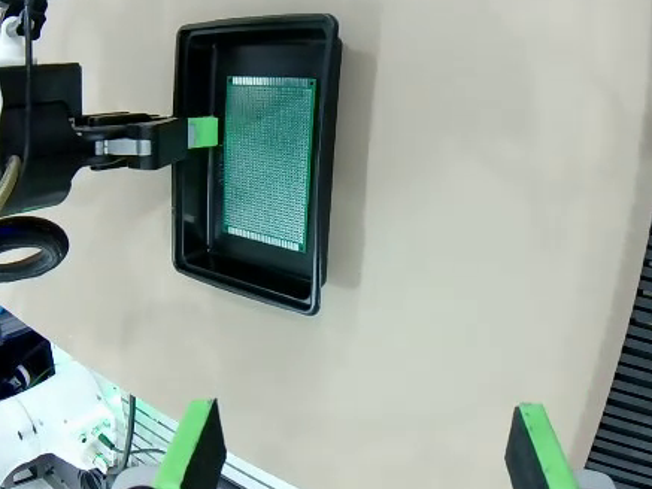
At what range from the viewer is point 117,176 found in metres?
0.487

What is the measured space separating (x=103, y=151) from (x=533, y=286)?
10.54 inches

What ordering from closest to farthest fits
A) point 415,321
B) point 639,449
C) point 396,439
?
1. point 639,449
2. point 415,321
3. point 396,439

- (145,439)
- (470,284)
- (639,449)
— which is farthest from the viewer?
(145,439)

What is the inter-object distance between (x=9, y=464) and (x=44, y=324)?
281 millimetres

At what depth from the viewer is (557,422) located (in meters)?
0.293

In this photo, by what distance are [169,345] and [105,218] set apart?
145mm

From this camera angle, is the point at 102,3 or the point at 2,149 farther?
the point at 102,3

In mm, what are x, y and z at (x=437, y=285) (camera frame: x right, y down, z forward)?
(69, 25, 324)

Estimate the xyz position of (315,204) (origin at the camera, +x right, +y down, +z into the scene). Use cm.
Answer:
(-0.7, -2.4, 32.9)

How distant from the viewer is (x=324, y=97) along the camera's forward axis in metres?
0.306

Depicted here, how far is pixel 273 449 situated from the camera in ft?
1.444

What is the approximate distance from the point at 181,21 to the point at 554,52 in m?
0.292

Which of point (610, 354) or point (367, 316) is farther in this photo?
point (367, 316)

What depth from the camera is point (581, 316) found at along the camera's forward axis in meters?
0.275

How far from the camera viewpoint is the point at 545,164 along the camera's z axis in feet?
0.892

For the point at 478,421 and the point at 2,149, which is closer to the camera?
the point at 2,149

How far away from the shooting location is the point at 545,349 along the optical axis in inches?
11.45

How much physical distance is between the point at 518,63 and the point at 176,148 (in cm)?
21.1

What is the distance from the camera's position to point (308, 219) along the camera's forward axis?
0.364 metres

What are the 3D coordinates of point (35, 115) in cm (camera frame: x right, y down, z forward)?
(-16.5, -7.4, 26.6)

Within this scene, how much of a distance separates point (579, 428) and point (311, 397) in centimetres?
20.2

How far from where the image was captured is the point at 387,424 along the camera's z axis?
366 mm
